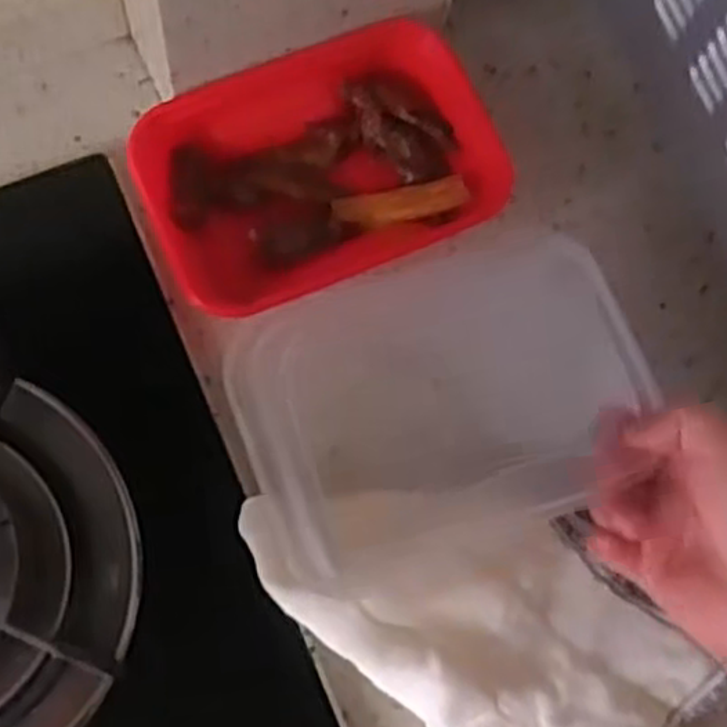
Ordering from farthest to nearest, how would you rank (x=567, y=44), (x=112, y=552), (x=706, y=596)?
(x=567, y=44) → (x=112, y=552) → (x=706, y=596)

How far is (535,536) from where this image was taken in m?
0.450

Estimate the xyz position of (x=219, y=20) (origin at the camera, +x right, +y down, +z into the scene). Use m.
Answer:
(-0.066, -0.158, 0.447)

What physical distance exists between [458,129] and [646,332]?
0.143m

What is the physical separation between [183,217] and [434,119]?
141mm

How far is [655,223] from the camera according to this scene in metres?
0.537

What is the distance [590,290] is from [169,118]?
0.228 m

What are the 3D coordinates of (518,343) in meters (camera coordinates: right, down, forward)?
(0.068, -0.009, 0.443)

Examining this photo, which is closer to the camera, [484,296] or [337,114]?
[484,296]

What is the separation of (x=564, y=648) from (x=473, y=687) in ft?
0.161

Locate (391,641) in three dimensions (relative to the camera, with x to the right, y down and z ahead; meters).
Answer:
(0.012, 0.119, 0.423)

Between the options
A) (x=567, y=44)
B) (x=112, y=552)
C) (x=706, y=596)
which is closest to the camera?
(x=706, y=596)

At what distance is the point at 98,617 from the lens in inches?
17.38

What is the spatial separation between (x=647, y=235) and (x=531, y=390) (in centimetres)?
14.6

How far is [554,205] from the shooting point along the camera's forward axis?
0.537m

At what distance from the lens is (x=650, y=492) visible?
42.7cm

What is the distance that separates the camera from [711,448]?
0.381 meters

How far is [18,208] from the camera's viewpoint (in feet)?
2.931

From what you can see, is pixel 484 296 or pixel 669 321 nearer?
pixel 484 296

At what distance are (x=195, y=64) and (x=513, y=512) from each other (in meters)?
0.258

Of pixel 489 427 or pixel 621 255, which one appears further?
pixel 621 255

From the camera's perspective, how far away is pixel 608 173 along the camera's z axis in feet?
1.808

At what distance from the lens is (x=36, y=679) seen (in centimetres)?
43.2
